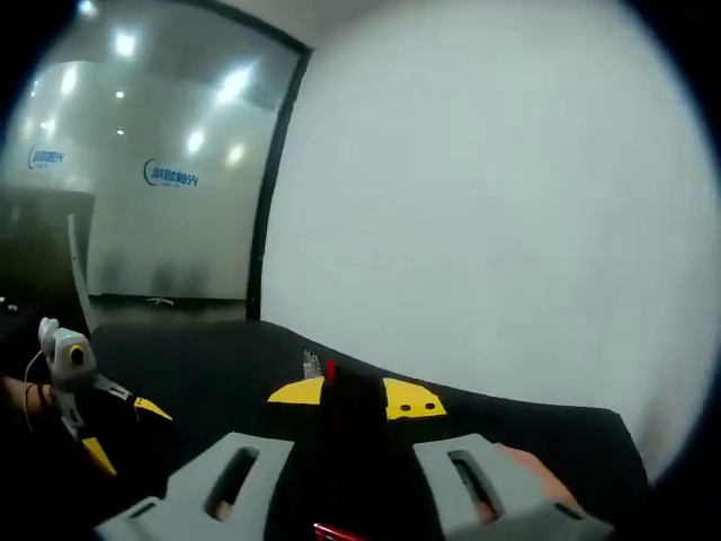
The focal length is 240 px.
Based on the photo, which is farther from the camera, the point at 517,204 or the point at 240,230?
the point at 240,230

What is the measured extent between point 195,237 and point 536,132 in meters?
1.099

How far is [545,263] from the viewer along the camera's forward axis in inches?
13.93

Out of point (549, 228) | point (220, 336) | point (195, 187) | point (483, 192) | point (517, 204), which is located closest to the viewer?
point (549, 228)

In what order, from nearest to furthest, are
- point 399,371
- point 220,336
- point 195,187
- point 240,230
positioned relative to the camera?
1. point 399,371
2. point 220,336
3. point 195,187
4. point 240,230

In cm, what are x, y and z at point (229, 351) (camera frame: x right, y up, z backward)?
(-33.4, -21.0, -52.9)

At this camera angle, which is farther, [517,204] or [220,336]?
[220,336]

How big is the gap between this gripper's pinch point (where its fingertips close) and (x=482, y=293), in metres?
0.392

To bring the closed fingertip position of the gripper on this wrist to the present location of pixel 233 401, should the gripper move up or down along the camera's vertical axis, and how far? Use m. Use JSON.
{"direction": "down", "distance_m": 0.164}

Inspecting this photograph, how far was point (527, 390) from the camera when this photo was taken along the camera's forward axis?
0.351 meters

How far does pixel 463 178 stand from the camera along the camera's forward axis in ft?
1.529

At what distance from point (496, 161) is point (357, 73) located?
667mm

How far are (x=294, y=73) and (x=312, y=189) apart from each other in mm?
840

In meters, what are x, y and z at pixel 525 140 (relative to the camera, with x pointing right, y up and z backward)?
(0.366, 0.284, -0.368)

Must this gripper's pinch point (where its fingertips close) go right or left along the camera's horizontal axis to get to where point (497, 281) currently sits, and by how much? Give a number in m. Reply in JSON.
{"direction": "right", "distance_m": 0.266}

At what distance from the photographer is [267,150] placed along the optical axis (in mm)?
938

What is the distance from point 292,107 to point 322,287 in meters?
0.918

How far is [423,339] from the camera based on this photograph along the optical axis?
513 millimetres

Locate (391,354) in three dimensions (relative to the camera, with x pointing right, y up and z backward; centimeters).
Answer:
(8.2, -20.9, -56.1)

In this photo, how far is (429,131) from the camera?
0.517m

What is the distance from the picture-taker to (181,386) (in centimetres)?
30.5

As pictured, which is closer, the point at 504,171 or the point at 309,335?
the point at 504,171

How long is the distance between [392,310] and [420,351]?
0.394ft

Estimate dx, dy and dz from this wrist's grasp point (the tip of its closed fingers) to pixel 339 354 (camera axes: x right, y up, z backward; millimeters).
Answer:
(-63, -183, -515)

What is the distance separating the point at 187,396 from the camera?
0.282m

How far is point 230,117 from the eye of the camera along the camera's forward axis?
2.497 feet

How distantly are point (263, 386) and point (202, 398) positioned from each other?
0.419 ft
